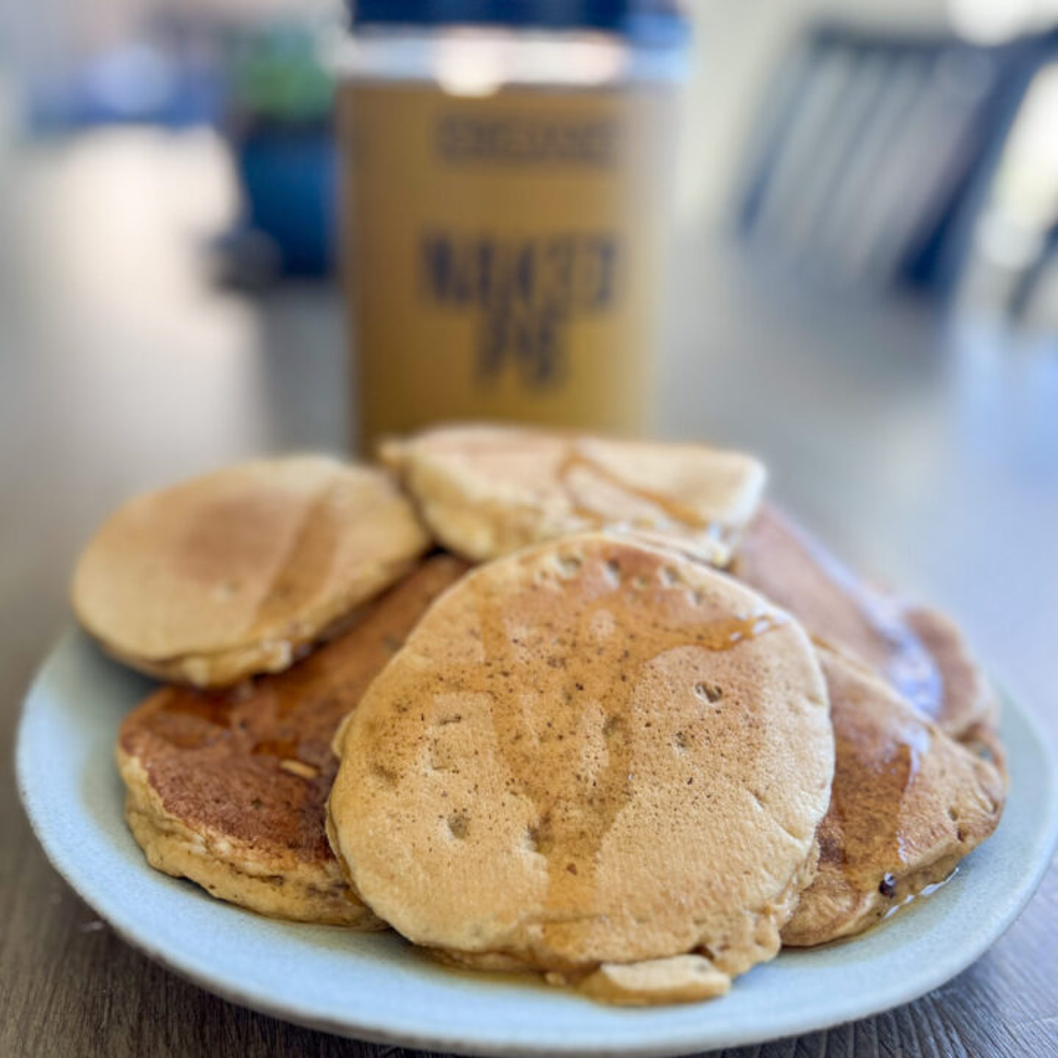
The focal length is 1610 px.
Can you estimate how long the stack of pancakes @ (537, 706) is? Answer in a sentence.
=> In real life, the stack of pancakes @ (537, 706) is about 199 mm long.
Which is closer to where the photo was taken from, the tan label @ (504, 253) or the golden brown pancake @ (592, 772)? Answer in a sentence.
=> Looking at the tan label @ (504, 253) and the golden brown pancake @ (592, 772), what sits nearer the lens is the golden brown pancake.
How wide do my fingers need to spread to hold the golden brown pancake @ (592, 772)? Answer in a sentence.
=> Side to side, the width of the golden brown pancake @ (592, 772) is about 100 mm.
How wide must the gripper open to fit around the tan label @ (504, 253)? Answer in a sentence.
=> The real width of the tan label @ (504, 253) is roughly 115 mm.
